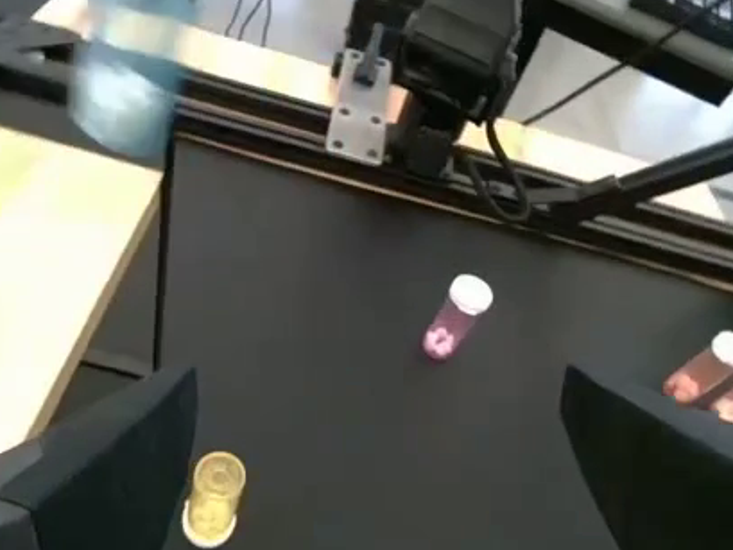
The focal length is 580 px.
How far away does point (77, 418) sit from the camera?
78 mm

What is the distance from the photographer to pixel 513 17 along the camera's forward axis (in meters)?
0.433

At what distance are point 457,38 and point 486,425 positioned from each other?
0.895 feet

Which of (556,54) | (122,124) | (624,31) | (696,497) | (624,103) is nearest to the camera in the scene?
(696,497)

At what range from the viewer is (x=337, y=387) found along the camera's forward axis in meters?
0.364

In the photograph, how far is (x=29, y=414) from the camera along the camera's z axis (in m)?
0.157

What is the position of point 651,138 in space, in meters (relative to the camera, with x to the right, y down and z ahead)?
(1.099, -0.527, 2.348)

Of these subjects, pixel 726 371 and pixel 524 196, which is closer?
pixel 726 371

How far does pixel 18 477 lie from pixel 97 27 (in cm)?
11.0

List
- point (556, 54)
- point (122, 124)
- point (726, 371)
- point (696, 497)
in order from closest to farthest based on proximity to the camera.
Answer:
point (696, 497) → point (122, 124) → point (726, 371) → point (556, 54)

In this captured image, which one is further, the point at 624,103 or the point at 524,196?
the point at 624,103

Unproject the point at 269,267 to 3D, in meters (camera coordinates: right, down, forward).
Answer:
(-0.070, -0.005, 0.414)

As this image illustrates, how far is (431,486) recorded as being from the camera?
340 mm

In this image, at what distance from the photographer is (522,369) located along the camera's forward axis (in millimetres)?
421

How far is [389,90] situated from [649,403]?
0.535 m

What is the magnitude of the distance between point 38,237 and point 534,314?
366mm

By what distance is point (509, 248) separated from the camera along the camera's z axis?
50.8 cm

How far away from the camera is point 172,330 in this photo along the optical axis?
0.355 meters

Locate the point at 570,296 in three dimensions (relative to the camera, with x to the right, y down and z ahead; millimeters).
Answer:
(166, 18, 489)

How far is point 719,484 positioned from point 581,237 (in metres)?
0.495

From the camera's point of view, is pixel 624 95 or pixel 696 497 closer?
pixel 696 497

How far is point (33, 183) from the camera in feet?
0.699

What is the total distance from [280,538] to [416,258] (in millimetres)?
242
